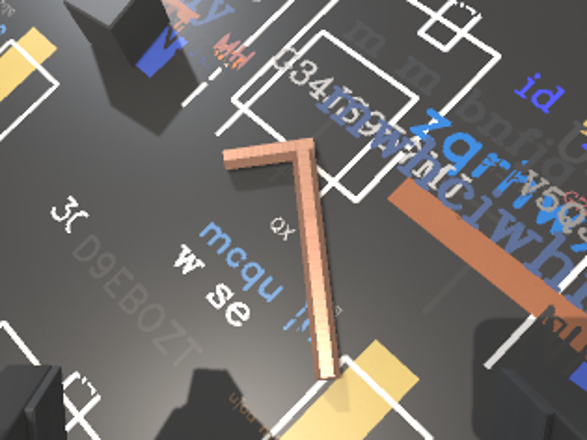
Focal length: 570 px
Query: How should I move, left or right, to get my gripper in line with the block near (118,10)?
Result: left
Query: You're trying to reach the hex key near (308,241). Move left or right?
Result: Right.
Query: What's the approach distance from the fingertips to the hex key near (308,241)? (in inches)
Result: I'd say 3.3 inches.
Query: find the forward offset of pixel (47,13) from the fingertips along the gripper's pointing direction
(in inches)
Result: Roughly 6.6 inches ahead of the tips.
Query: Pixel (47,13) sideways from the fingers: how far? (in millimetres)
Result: Estimate: 89 millimetres left.
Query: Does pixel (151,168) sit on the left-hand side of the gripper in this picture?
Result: yes
